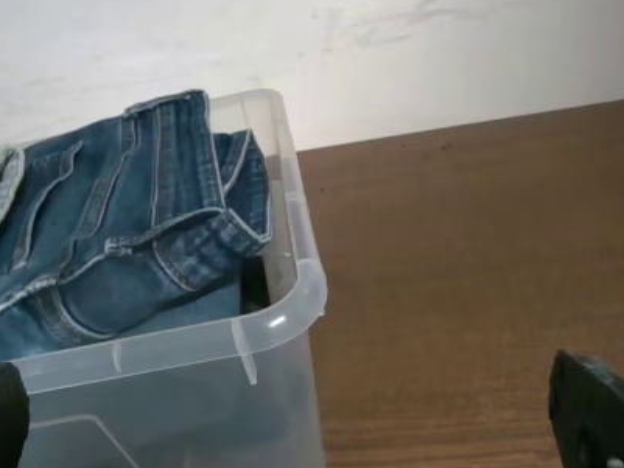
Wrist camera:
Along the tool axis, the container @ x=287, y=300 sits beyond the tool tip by 7.6 cm.
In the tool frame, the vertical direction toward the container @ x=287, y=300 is down.
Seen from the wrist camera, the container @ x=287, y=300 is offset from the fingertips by 0.7 cm to the right.
